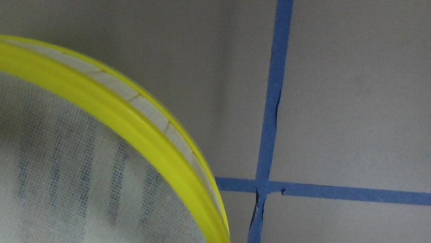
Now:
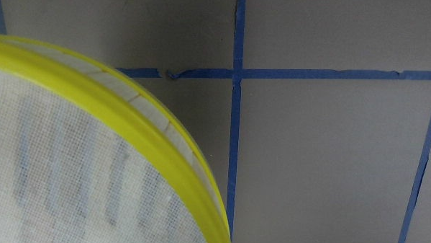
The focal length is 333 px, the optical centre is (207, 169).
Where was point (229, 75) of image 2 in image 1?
out of view
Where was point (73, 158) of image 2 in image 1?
moved
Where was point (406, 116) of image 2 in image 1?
hidden
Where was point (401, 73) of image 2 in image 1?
hidden
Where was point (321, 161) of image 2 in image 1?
out of view
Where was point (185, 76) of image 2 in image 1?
out of view
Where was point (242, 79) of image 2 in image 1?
out of view
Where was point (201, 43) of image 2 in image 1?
out of view
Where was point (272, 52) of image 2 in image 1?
out of view
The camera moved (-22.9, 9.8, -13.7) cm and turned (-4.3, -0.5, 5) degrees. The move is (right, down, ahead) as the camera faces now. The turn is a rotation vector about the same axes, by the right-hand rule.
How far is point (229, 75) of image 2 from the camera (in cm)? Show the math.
In image 1: out of view, so can't triangulate
Depth ≈ 36.1 cm
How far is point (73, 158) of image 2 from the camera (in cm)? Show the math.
In image 1: it moved, so can't triangulate
Depth ≈ 17.9 cm
